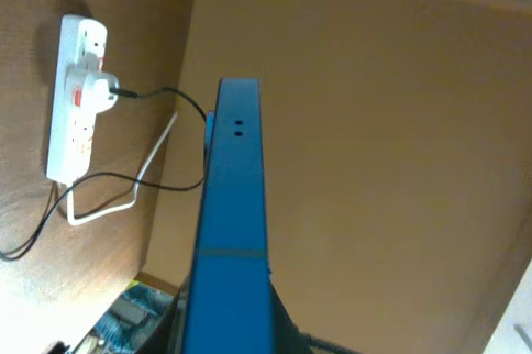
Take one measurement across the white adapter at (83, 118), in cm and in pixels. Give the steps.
Physical size ≈ 20.7 cm
Edge pixels: (77, 179), (93, 20)
Size in the image = sqrt((93 - 77)^2 + (179 - 20)^2) = 160 px
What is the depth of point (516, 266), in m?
0.689
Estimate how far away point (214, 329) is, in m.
0.062
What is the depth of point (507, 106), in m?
0.640
